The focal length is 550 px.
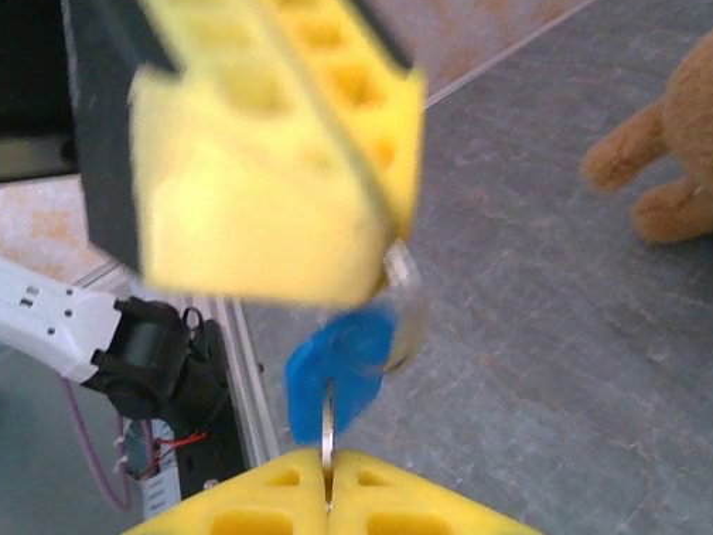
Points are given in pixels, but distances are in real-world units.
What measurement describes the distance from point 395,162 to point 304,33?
2.9 centimetres

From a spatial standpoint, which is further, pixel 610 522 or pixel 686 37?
pixel 686 37

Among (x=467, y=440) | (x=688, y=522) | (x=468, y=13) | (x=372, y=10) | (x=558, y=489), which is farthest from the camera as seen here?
(x=468, y=13)

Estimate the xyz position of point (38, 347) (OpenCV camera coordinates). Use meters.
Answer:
(-0.237, 0.060, 0.400)

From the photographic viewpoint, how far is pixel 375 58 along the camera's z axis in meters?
0.10

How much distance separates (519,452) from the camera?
40.2 centimetres

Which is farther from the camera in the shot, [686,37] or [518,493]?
[686,37]

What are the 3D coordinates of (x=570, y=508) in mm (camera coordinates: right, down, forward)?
(141, 159, 369)

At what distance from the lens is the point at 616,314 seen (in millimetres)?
432

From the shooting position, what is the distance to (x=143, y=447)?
545mm

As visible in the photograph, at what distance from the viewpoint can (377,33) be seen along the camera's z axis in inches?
3.94

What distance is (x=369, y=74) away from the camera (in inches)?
3.67

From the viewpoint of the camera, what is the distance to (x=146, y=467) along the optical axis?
1.740 ft

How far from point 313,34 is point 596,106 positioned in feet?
1.79

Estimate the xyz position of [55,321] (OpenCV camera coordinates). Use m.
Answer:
(-0.226, 0.041, 0.403)

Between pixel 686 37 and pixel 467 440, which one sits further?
pixel 686 37

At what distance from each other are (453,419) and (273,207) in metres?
0.39

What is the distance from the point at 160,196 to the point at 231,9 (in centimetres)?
3.3

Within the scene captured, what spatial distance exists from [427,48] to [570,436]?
519 millimetres

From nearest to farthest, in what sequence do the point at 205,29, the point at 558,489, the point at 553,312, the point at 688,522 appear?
1. the point at 205,29
2. the point at 688,522
3. the point at 558,489
4. the point at 553,312

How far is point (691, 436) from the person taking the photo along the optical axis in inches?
14.38

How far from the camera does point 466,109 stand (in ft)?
2.11

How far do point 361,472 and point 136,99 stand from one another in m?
0.06
